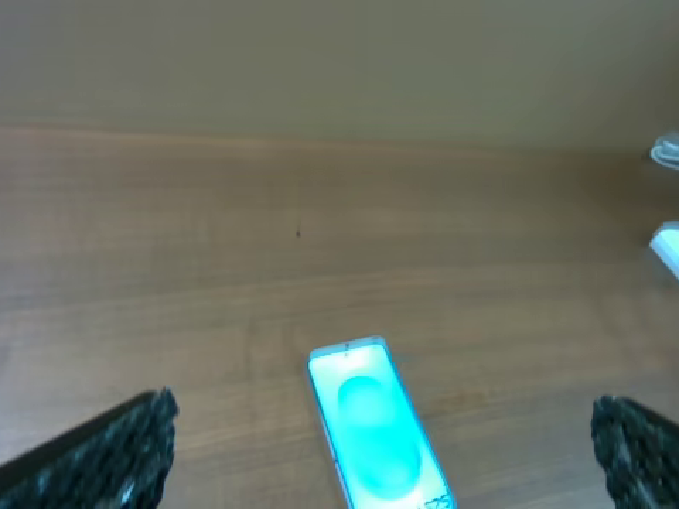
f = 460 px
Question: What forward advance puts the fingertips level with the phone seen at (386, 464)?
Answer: 15.6 centimeters.

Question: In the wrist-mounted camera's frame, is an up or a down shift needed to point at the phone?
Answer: Down.

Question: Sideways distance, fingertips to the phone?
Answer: 0.4 centimeters to the left.

